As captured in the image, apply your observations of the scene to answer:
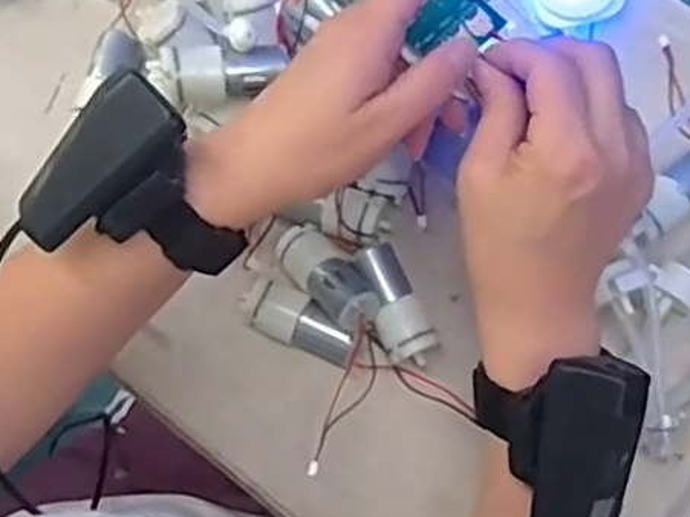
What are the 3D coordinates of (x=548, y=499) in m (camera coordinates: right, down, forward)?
(0.073, 0.087, 0.311)

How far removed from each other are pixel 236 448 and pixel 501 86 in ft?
0.735

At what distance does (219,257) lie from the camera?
375mm

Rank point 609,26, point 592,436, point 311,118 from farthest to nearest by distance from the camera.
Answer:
point 609,26 → point 311,118 → point 592,436

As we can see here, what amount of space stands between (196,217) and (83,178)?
0.044m

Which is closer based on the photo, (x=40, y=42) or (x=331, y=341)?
(x=331, y=341)

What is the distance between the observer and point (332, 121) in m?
0.339

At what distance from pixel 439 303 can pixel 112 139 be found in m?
0.193

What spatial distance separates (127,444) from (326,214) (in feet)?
0.724

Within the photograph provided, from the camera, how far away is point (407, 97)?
0.345 m

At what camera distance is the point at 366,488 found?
0.429 meters

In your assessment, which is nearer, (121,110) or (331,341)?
(121,110)

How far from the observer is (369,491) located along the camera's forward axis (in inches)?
16.89

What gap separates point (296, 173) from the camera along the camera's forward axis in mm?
344

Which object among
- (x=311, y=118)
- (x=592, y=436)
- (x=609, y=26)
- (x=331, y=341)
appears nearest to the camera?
(x=592, y=436)

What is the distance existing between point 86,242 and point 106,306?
0.033m

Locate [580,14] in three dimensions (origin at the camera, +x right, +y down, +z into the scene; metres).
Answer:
(0.130, -0.134, 0.474)

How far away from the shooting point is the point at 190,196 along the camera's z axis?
34.7 centimetres

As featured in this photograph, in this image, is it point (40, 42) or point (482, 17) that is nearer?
point (482, 17)

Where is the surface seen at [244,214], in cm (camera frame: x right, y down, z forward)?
(-4.0, -1.7, 35.1)

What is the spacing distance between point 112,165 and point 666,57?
0.307 metres

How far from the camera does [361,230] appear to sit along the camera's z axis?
441 mm

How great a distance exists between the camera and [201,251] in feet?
1.186
